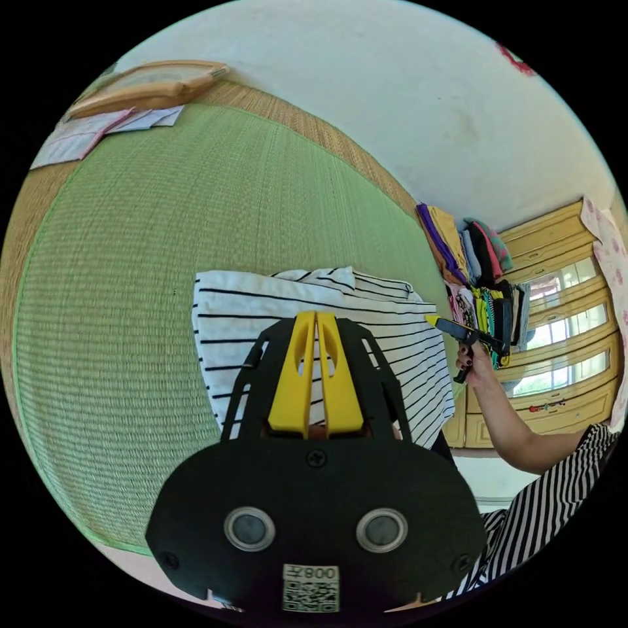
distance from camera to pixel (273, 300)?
approximately 27 centimetres
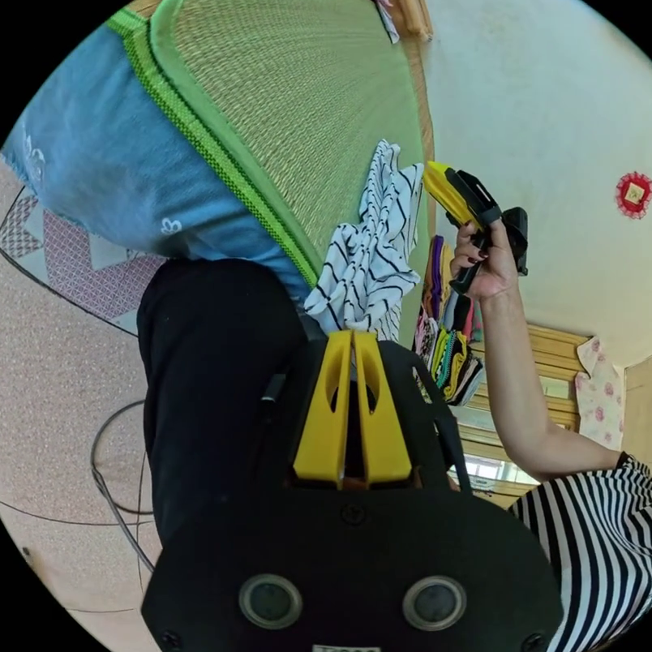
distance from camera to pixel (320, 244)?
approximately 31 centimetres
